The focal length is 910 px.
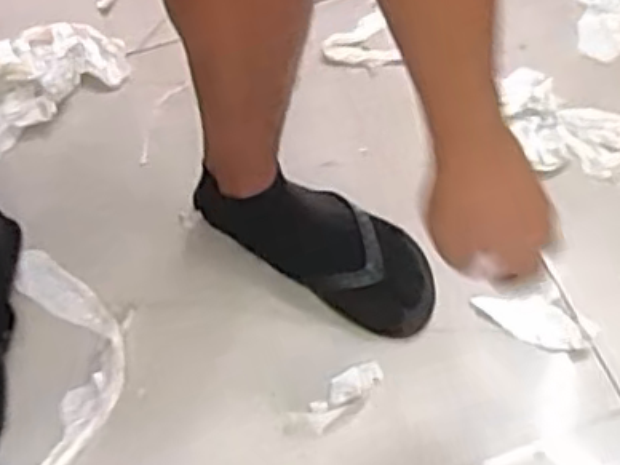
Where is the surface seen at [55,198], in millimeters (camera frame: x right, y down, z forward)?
(-284, -37, 1008)

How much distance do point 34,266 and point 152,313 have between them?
146mm

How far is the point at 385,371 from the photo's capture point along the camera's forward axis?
848 millimetres

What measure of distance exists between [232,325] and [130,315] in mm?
104

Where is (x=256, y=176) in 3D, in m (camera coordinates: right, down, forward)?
(-0.048, -0.050, 0.812)

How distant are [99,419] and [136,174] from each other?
0.982 feet

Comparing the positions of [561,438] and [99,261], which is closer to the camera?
[561,438]

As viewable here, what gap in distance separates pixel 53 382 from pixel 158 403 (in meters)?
0.107

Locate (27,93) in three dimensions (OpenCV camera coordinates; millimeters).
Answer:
(-326, -160, 1043)

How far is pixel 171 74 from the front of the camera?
106.4 cm

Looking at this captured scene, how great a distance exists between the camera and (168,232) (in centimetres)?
98.4

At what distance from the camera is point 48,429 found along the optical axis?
0.832 meters

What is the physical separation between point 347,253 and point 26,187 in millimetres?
382

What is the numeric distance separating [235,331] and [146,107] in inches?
12.47

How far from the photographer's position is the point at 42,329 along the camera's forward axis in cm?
89.1

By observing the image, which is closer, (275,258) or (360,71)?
(275,258)

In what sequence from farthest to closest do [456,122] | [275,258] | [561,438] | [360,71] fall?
[360,71]
[275,258]
[561,438]
[456,122]

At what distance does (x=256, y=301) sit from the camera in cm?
88.9

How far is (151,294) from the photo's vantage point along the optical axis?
3.135ft

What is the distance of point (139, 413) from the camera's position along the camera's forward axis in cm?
83.2

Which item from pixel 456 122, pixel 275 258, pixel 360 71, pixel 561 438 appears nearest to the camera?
pixel 456 122

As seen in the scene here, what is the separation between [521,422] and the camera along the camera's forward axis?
81.4 cm
